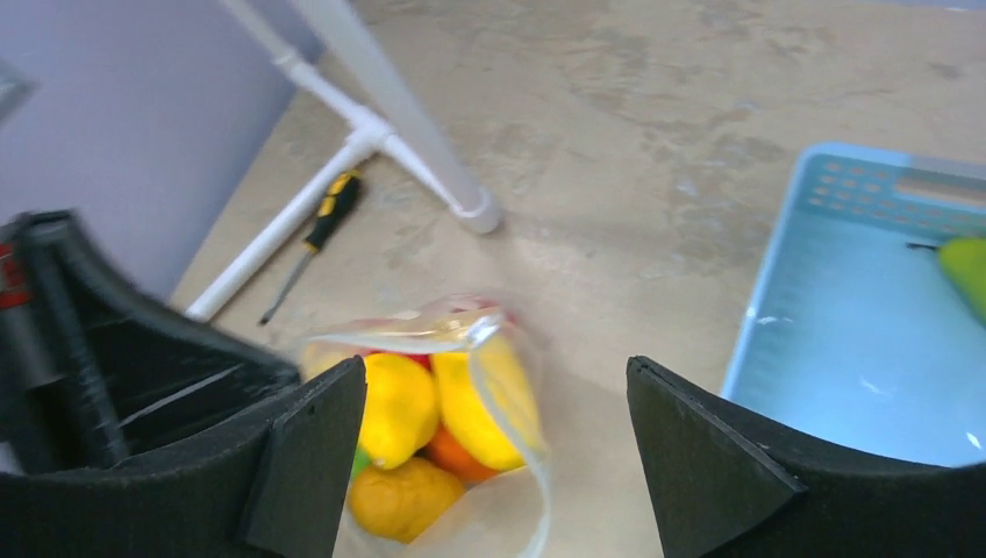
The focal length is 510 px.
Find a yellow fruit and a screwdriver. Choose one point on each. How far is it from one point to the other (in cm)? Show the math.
Yellow fruit: at (401, 499), depth ~ 33.1 cm
Screwdriver: at (340, 198), depth ~ 56.4 cm
Offset across the image ~ 26.5 cm
Depth offset = 56.4 - 33.1 = 23.3 cm
Straight-line distance = sqrt(offset across the image**2 + depth offset**2) = sqrt(26.5**2 + 23.3**2) = 35.3 cm
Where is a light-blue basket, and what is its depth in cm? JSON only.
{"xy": [857, 365], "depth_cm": 37.9}
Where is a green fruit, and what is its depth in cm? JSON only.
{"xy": [963, 250], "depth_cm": 36.3}
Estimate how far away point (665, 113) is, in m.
0.506
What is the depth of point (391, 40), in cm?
66.9
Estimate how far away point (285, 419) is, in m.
0.095
